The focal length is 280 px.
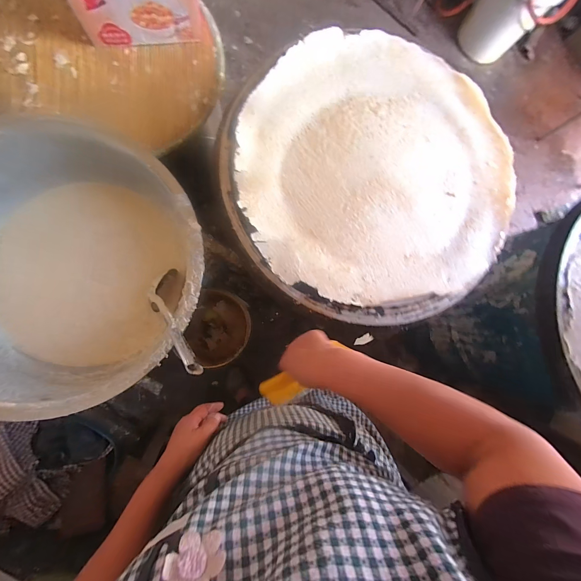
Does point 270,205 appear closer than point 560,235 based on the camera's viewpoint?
Yes

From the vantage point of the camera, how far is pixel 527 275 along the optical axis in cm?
73.0

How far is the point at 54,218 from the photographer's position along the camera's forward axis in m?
0.65

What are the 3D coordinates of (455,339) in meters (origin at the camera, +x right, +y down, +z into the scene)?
(0.571, 0.169, 0.967)

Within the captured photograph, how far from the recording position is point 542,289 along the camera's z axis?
0.64 m

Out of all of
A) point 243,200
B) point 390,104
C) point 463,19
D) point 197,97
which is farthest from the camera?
point 463,19

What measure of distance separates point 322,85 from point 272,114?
126 mm

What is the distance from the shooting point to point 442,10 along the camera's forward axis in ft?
5.14

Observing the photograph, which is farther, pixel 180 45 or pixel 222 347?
pixel 222 347

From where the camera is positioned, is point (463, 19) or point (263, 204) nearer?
point (263, 204)

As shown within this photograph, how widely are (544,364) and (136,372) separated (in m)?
0.91

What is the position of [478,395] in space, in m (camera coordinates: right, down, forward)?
(0.669, 0.373, 0.990)

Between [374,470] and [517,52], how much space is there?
93.37 inches

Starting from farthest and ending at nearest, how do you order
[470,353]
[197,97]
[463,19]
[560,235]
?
[463,19] > [470,353] > [197,97] > [560,235]

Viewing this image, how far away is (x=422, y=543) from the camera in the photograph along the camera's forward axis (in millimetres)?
181

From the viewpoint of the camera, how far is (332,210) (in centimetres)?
55.2

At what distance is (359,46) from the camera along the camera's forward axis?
582mm

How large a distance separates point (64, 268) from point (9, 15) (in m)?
0.65

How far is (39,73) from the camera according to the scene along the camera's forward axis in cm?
68.6

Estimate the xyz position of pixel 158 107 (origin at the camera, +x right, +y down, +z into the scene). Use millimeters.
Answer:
(-347, -479, 732)

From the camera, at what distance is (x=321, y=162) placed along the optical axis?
0.56 m

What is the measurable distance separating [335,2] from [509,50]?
1.03 metres

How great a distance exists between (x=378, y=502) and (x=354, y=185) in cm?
51.0
